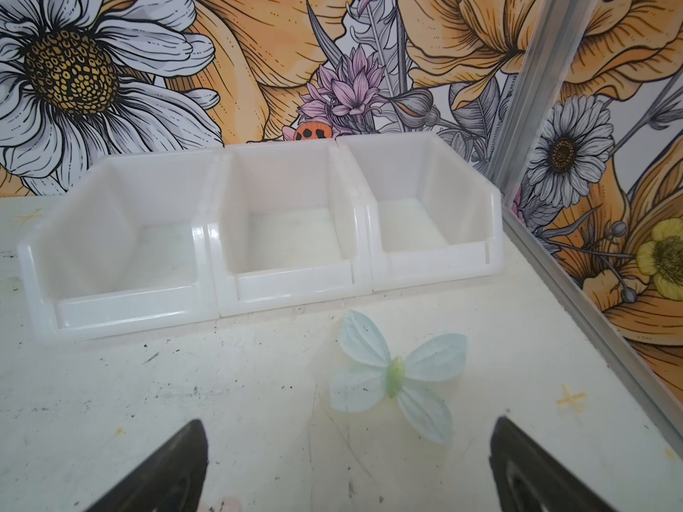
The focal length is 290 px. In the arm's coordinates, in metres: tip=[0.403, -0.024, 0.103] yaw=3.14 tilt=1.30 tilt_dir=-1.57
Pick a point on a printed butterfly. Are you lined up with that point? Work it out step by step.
Printed butterfly: at (393, 377)
Going straight down, the gripper lands at: (351, 503)
Gap right in the picture ≈ 0.032 m
Gap up in the picture ≈ 0.071 m
Picture right, in the arm's axes = (cos(yaw), sin(yaw)) = (cos(3.14), sin(3.14)) = (-1.000, 0.002)
Picture up, in the arm's axes = (-sin(yaw), cos(yaw)) = (-0.002, -1.000)
Move = gap right · picture right + gap up · picture up = 0.032 · (-1.000, 0.002) + 0.071 · (-0.002, -1.000) = (-0.032, -0.071) m
Goal = tip + move = (0.403, -0.024) + (-0.032, -0.071) = (0.371, -0.095) m
Distance to move = √((-0.032)² + (-0.071)²) = 0.078 m
Lined up (within 0.02 m)? 0.078 ≥ 0.02, so no
